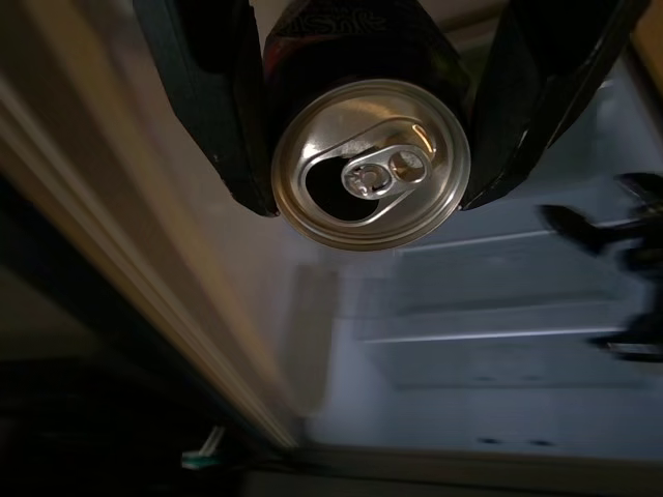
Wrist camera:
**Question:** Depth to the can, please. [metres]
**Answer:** The depth is 0.086 meters.

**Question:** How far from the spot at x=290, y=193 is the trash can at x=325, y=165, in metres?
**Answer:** I can't see the trash can here.

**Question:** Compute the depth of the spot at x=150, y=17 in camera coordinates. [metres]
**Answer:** Its depth is about 0.058 meters.

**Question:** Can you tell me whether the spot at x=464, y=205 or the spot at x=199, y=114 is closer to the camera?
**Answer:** That's the spot at x=199, y=114.

